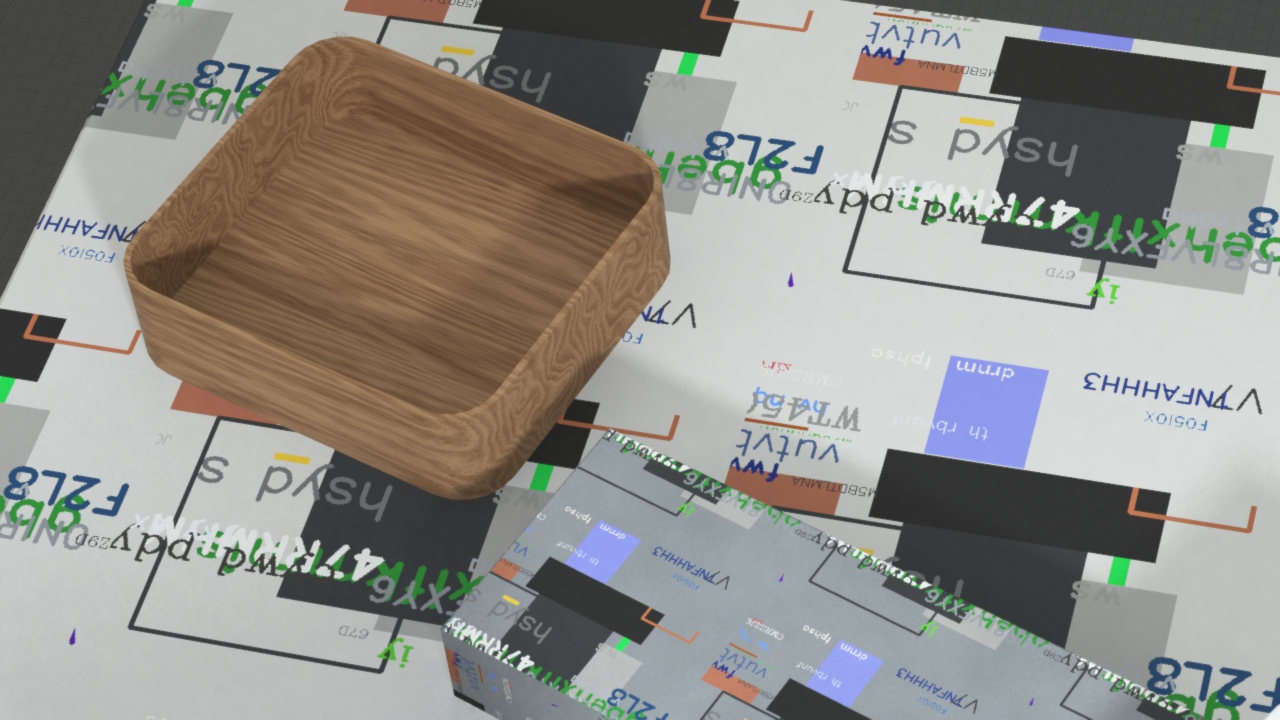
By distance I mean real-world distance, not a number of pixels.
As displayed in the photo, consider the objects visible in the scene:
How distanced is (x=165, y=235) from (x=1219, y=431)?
317mm

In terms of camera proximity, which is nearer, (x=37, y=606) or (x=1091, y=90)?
(x=37, y=606)

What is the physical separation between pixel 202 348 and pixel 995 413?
0.232 meters

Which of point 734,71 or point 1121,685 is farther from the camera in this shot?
point 734,71

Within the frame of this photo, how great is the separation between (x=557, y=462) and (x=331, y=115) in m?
0.156

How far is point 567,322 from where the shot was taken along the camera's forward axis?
109.9 cm

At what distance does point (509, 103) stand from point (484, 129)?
0.021m

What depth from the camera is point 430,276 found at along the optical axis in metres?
1.155

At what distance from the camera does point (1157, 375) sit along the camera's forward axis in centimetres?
111.1

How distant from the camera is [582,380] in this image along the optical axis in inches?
44.22

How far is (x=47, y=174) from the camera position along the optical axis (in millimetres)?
2247

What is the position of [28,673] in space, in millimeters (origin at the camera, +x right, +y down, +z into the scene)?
(-172, 88, 1076)

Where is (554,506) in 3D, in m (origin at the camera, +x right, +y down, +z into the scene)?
(-0.024, 0.041, 1.056)

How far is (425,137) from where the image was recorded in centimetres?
119.1

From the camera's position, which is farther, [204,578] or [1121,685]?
[204,578]

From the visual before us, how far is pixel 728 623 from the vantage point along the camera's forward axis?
102.6cm

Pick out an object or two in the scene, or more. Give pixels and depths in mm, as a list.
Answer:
- tray (401, 265): 1158 mm

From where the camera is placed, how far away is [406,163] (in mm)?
1185
